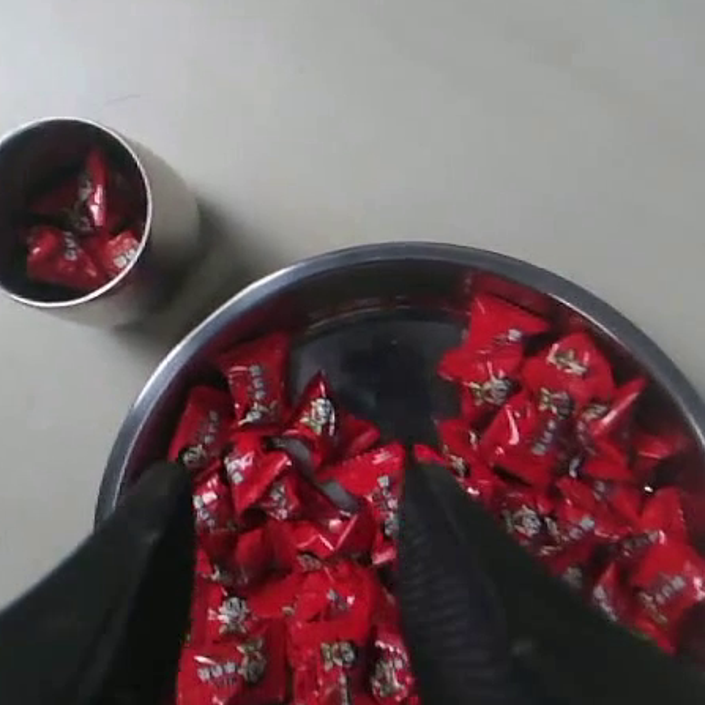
- whats the distance to the candies at (525, 421) from the gripper fingers
Report lengths in cm.
- That's about 18 cm.
- Which direction and how far sideways to align the fingertips with the cup at (166, 218) in cm?
- Roughly 4 cm to the left.
- State the lateral offset of the bowl at (431, 257) with respect to the gripper tips. Report lengths in cm.
- I'd say 5 cm to the right.
- What is the forward (approach-axis) distance from the jaw tips to the cup at (166, 218) in cm?
- Around 16 cm to go.
- What forward distance along the gripper's pointing direction separates the fingertips from the bowl at (431, 257) in cm?
- Approximately 17 cm.
